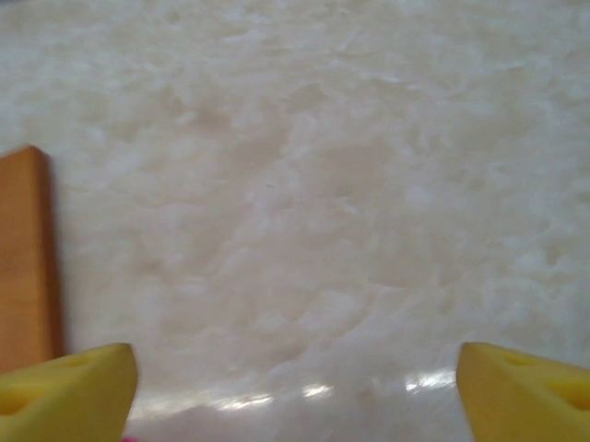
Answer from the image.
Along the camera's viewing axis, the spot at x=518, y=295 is 0.223 meters out.
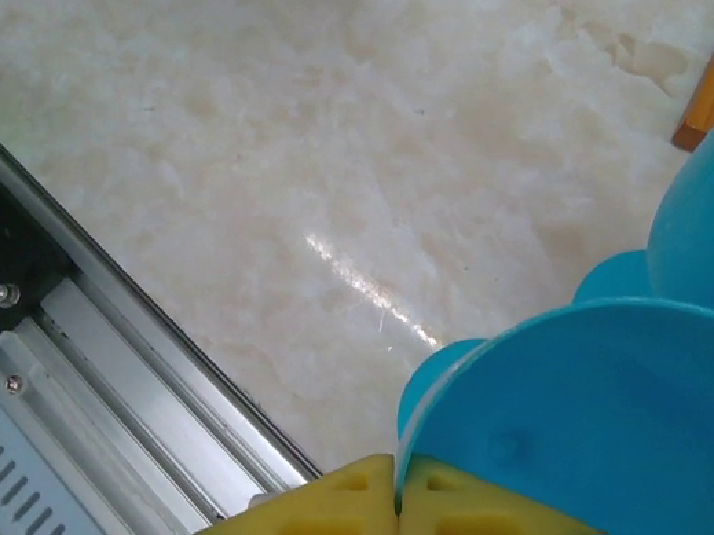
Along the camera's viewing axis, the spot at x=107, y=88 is 0.343 meters out.
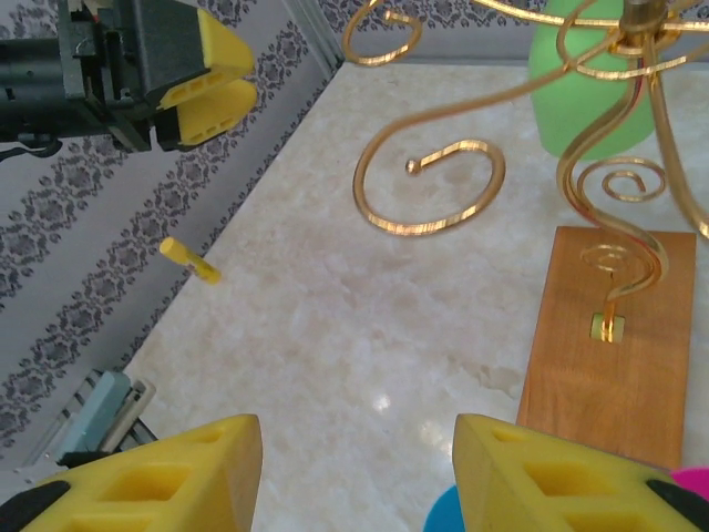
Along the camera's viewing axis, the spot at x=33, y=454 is 0.683 meters out.
